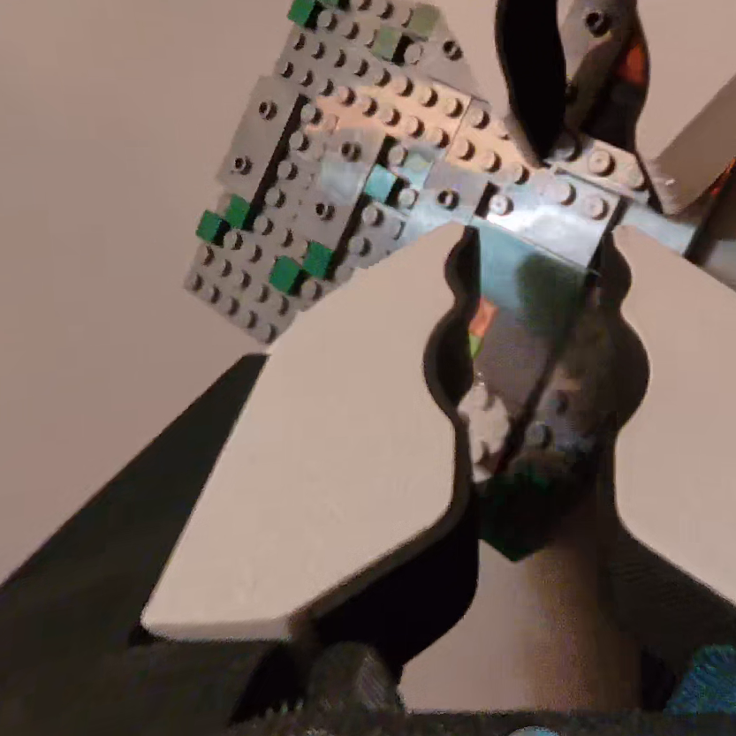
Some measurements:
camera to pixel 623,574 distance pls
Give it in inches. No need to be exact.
3

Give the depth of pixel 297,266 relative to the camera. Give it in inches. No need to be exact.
7

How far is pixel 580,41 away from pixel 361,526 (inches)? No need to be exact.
5

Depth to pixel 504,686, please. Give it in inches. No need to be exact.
6

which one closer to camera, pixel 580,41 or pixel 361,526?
pixel 361,526

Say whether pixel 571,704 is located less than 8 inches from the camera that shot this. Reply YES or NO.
YES

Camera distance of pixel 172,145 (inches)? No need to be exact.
9

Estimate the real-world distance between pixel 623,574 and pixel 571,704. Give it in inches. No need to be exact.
4

